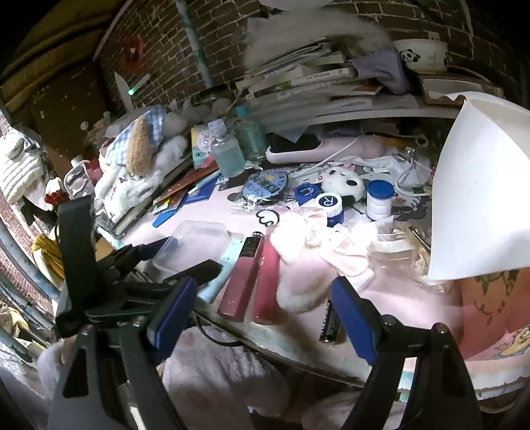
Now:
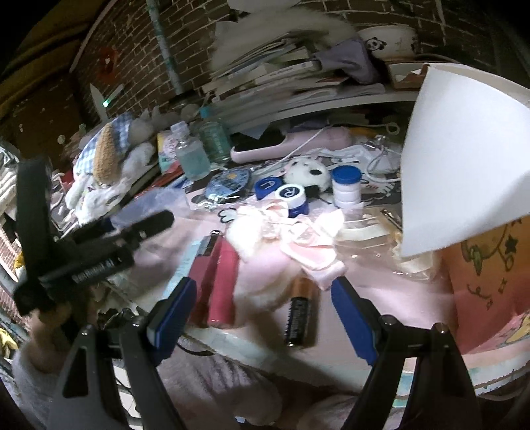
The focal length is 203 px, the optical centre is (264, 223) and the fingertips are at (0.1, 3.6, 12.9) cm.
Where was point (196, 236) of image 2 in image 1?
[235, 236]
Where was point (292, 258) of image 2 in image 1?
[331, 264]
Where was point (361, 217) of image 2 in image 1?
[392, 231]
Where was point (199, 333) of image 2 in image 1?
[241, 327]
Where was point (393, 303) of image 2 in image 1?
[411, 310]
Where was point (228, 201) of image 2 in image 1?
[267, 203]
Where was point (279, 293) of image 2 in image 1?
[318, 294]
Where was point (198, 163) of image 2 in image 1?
[234, 161]
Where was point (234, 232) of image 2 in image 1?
[278, 236]
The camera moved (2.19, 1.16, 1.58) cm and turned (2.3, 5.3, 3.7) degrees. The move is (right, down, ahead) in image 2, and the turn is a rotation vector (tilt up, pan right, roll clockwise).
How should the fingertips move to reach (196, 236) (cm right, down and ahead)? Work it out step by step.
Match in image 1: (235, 236)
Lens distortion: too large to triangulate
Depth by eye ~ 22.5 cm
Right of the camera ~ -7.8 cm
Down from the camera ~ 1.5 cm
From the fingertips = (right, down, depth) - fingertips = (-7.8, 1.5, 22.5) - (0.1, 3.6, 12.9) = (-7.9, -2.1, 9.6) cm
Is that point where the fingertips would close? no
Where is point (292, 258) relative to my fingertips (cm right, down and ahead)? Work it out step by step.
Match in image 1: (331, 264)
Lens distortion: too large to triangulate
Depth by eye ~ 14.4 cm
Right of the camera = (x - centre x) * depth / focal length = (292 - 264) * 14.4 / 203 = 2.0 cm
Down from the camera = (y - centre y) * depth / focal length = (258 - 223) * 14.4 / 203 = 2.5 cm
From the fingertips = (right, down, depth) - fingertips = (2.0, 2.5, 14.4) - (0.1, 3.6, 12.9) = (1.9, -1.1, 1.5) cm
Is that point where the fingertips would close? no
